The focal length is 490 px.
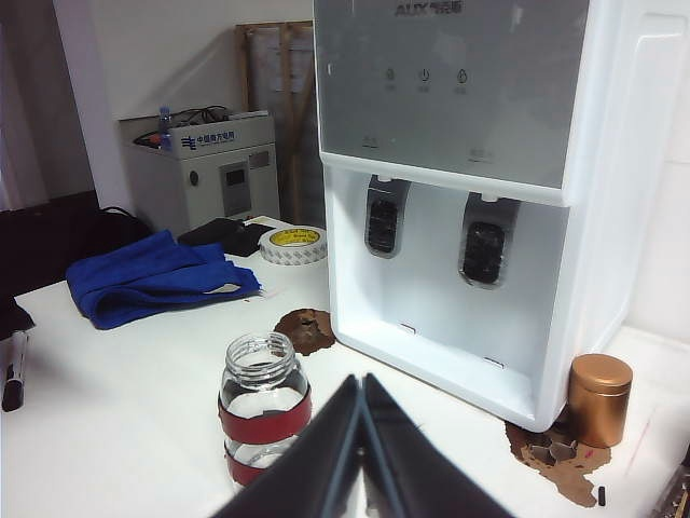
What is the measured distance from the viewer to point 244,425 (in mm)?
311

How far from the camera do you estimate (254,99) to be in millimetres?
2200

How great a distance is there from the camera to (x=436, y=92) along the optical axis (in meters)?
0.350

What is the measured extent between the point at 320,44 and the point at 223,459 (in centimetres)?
34.4

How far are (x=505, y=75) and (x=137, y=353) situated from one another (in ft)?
1.499

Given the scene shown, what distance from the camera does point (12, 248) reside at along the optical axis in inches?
106.42

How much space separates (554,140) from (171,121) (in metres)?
1.942

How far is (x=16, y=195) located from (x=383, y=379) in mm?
3529

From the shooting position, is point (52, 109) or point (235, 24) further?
point (52, 109)

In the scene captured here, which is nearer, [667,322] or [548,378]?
[548,378]

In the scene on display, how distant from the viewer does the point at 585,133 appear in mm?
302

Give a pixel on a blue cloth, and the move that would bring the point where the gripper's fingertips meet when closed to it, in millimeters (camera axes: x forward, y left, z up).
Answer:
(152,278), offset (529, 243, 11)

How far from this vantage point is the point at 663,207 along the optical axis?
0.501 meters

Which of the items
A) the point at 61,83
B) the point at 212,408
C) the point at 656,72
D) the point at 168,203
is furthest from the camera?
the point at 61,83

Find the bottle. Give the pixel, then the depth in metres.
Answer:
(261, 405), 0.309 metres

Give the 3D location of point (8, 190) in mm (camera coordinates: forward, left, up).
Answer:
(3149, 2196, 434)

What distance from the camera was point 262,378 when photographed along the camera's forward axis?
1.002 ft

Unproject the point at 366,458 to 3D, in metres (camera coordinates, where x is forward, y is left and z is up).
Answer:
(0.081, -0.002, -0.033)

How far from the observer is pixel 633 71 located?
329 millimetres
